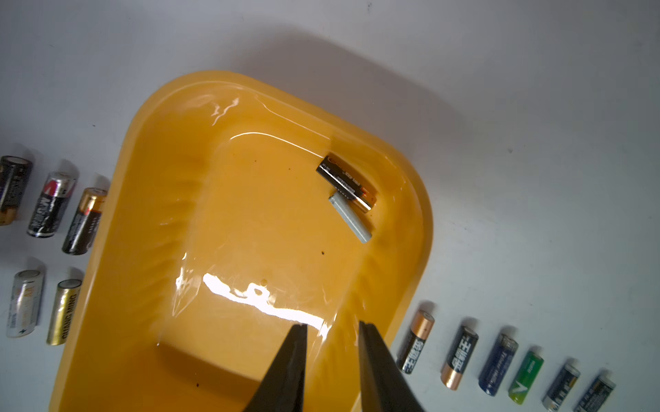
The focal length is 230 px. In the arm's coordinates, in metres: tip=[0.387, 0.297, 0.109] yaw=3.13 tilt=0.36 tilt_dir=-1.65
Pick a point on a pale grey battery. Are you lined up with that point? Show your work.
Pale grey battery: at (338, 201)
Where the gripper would land: (328, 259)
Offset right in the picture ≈ 0.006 m
Offset up in the picture ≈ 0.045 m
Picture right, in the arm's axes = (cos(yaw), sin(yaw)) = (cos(3.13), sin(3.13)) = (-1.000, 0.012)
Picture up, in the arm's axes = (-sin(yaw), cos(yaw)) = (-0.012, -1.000)
Move = offset right × picture right + offset up × picture up = 0.006 × (-1.000, 0.012) + 0.045 × (-0.012, -1.000) = (-0.007, -0.045) m
New position = tip + move = (0.387, 0.297) + (-0.007, -0.045) = (0.380, 0.252) m
Distance to move = √((-0.007)² + (-0.045)²) = 0.046 m
Lined up (within 0.02 m)? 0.046 ≥ 0.02, so no
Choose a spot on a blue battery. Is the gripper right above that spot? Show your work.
Blue battery: at (505, 348)
Where the gripper would land: (328, 259)
Offset right in the picture ≈ 0.148 m
Offset up in the picture ≈ -0.070 m
Picture right, in the arm's axes = (cos(yaw), sin(yaw)) = (cos(3.13), sin(3.13)) = (-1.000, 0.012)
Picture up, in the arm's axes = (-sin(yaw), cos(yaw)) = (-0.012, -1.000)
Move = offset right × picture right + offset up × picture up = 0.148 × (-1.000, 0.012) + (-0.070) × (-0.012, -1.000) = (-0.147, 0.072) m
New position = tip + move = (0.387, 0.297) + (-0.147, 0.072) = (0.240, 0.369) m
Distance to move = √((-0.147)² + 0.072²) = 0.164 m
Lined up (within 0.02 m)? 0.164 ≥ 0.02, so no
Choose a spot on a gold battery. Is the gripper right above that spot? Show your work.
Gold battery: at (67, 294)
Where the gripper would land: (328, 259)
Offset right in the picture ≈ -0.200 m
Offset up in the picture ≈ -0.022 m
Picture right, in the arm's axes = (cos(yaw), sin(yaw)) = (cos(3.13), sin(3.13)) = (-1.000, 0.012)
Picture up, in the arm's axes = (-sin(yaw), cos(yaw)) = (-0.012, -1.000)
Move = offset right × picture right + offset up × picture up = -0.200 × (-1.000, 0.012) + (-0.022) × (-0.012, -1.000) = (0.200, 0.020) m
New position = tip + move = (0.387, 0.297) + (0.200, 0.020) = (0.587, 0.317) m
Distance to move = √(0.200² + 0.020²) = 0.201 m
Lined up (within 0.02 m)? 0.201 ≥ 0.02, so no
